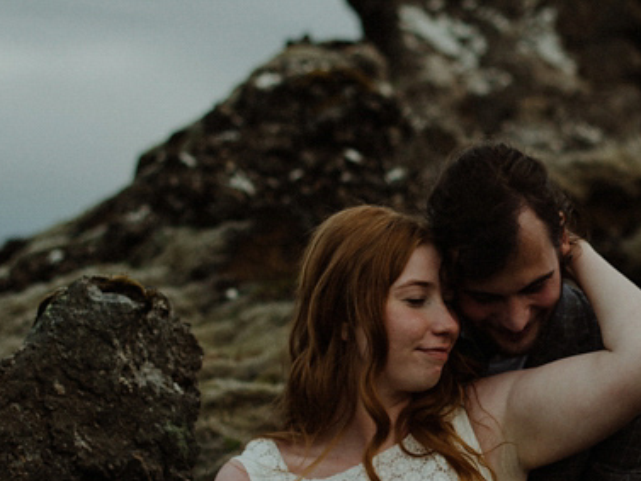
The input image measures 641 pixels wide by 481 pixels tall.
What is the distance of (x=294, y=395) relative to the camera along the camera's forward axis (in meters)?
3.86

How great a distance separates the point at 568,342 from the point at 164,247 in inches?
272

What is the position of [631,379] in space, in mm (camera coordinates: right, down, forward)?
(951, 425, 3508)

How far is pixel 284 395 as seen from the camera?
3.95 m

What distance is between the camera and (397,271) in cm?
372

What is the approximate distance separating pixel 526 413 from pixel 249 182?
6.86 meters

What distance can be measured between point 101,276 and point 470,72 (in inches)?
451

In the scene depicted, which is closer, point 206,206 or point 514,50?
point 206,206

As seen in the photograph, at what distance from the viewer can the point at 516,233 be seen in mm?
3718

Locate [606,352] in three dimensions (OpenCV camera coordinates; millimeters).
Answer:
(898, 352, 3623)

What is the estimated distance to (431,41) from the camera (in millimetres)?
15710

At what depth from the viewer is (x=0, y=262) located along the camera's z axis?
12.7 meters

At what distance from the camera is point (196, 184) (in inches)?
416

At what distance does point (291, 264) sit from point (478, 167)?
6200mm

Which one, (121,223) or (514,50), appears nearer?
(121,223)

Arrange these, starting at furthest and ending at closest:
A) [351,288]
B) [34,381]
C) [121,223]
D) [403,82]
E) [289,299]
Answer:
[403,82] > [121,223] > [289,299] > [34,381] > [351,288]

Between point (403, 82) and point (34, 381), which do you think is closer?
point (34, 381)

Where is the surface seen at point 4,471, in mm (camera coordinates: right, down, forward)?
(-1134, 839, 4362)

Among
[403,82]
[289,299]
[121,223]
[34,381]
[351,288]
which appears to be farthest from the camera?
[403,82]

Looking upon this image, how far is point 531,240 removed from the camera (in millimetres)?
3767

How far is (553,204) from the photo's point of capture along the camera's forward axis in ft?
12.9

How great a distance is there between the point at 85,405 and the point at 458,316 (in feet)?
4.87

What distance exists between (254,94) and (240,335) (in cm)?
272
